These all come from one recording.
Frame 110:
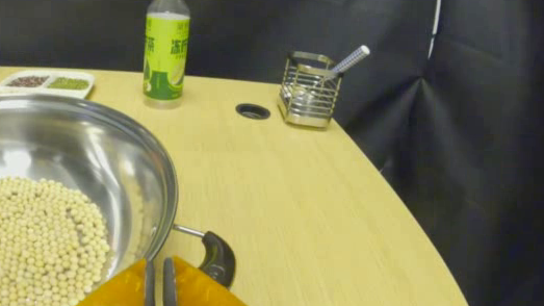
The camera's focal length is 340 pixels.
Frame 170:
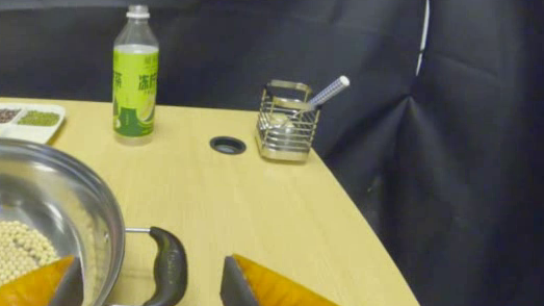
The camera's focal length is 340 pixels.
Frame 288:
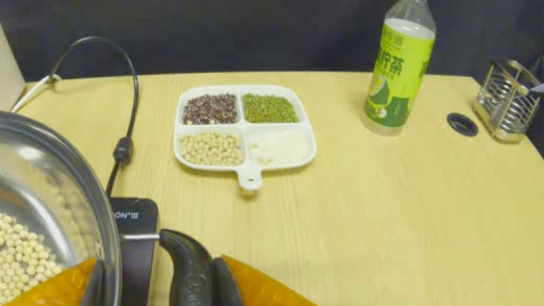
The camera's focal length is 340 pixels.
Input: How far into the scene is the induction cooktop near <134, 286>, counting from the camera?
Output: approx. 18.2 centimetres
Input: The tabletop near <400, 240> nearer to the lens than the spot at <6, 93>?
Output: yes
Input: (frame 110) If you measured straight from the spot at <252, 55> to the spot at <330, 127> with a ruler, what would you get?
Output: approx. 32.7 centimetres
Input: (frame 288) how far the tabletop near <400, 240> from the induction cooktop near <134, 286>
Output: approx. 24.5 centimetres
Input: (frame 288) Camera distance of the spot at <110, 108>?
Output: approx. 41.3 centimetres
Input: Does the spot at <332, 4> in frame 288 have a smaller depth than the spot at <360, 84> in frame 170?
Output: yes
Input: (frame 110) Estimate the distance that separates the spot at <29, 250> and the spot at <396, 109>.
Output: approx. 94.3 centimetres
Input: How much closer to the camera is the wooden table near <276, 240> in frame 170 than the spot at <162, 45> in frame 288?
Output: 21.7 centimetres
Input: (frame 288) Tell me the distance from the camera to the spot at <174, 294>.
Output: approx. 11.8 centimetres
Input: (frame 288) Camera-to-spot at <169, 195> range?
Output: approx. 31.6 centimetres
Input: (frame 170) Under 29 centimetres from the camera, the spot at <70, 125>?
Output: no
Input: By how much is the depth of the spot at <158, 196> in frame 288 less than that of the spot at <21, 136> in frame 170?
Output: 5.3 centimetres
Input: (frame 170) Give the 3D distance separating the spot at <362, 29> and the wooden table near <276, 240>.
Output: approx. 64.3 centimetres
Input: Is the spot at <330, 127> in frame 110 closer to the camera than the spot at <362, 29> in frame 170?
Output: yes
